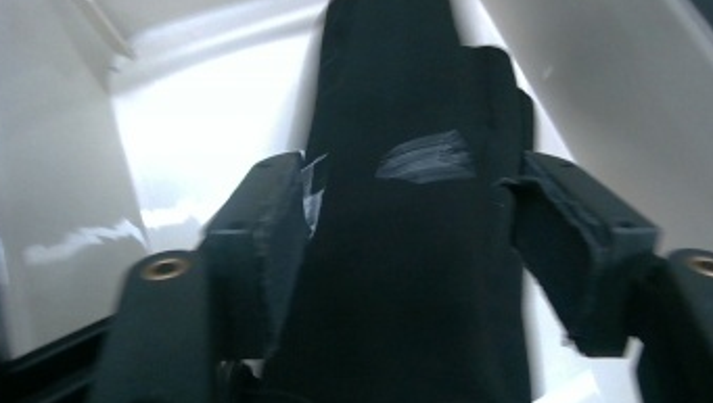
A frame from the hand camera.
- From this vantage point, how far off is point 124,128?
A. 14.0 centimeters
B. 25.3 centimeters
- B.
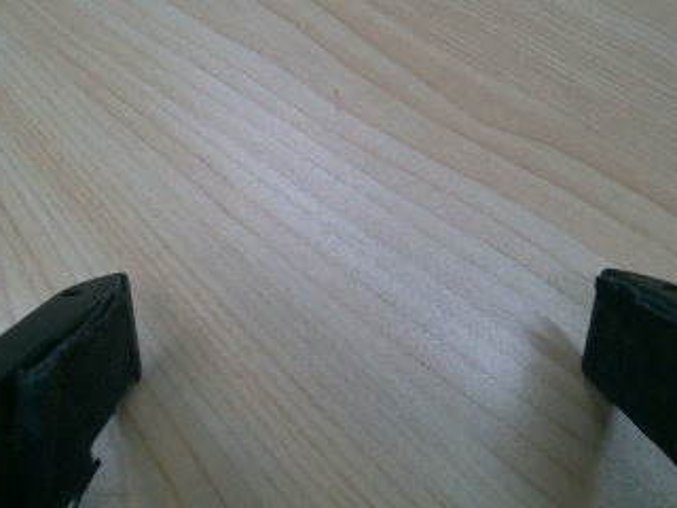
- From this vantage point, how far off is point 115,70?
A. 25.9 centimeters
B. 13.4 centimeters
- B.
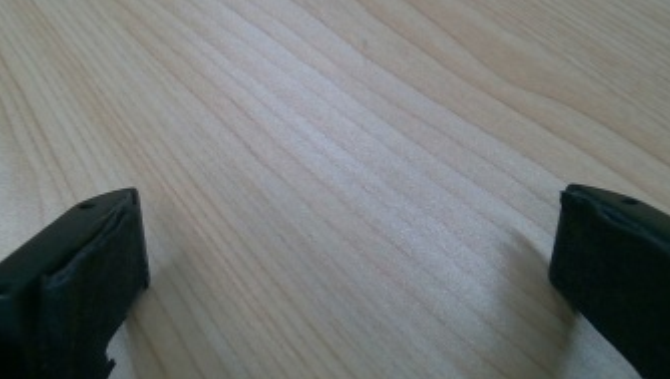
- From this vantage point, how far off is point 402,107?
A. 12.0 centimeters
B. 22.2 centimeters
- A.
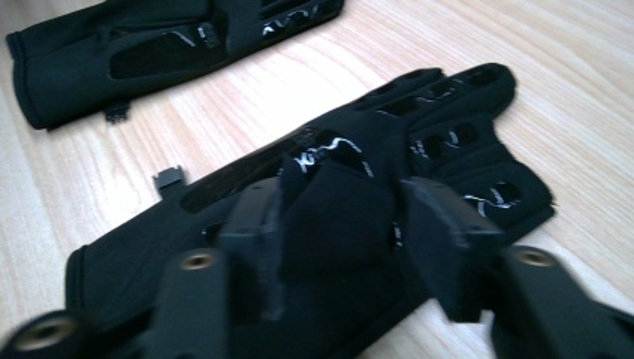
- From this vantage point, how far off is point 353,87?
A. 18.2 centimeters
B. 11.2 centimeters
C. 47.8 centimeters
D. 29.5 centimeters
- A.
